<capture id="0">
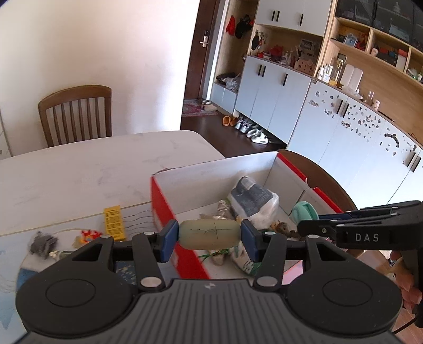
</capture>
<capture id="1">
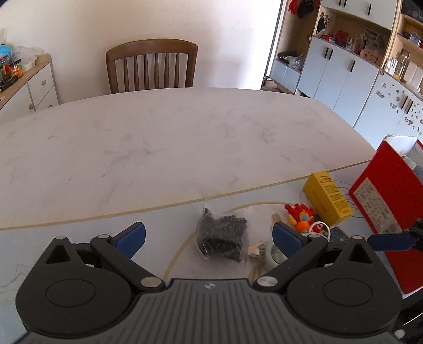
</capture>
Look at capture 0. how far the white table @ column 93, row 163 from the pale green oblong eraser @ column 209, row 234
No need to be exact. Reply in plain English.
My estimate is 420 mm.
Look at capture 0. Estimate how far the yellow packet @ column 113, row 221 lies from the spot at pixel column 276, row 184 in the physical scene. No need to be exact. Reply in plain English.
~341 mm
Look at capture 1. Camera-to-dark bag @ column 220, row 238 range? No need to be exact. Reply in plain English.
Roughly 156 mm.
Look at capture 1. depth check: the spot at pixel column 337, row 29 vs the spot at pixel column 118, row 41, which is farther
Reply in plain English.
The spot at pixel column 337, row 29 is further away.
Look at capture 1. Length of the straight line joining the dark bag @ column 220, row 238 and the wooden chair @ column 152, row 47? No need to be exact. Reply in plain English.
My estimate is 934 mm.
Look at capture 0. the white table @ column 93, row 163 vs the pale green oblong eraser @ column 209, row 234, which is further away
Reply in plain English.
The white table is more distant.
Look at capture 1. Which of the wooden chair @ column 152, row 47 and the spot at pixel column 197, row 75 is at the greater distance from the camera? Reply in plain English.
That would be the spot at pixel column 197, row 75.
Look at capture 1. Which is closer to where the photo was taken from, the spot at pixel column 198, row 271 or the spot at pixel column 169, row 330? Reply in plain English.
the spot at pixel column 169, row 330
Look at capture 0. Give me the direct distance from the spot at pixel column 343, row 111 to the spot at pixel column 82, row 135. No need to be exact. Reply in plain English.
2002 mm
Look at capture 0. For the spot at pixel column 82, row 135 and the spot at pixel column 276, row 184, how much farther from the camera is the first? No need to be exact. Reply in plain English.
The spot at pixel column 82, row 135 is 565 mm farther back.
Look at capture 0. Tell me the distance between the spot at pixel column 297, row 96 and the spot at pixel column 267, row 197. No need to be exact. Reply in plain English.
About 1833 mm.
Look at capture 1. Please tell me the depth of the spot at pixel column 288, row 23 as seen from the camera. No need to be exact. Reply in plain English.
It's about 2042 mm away.
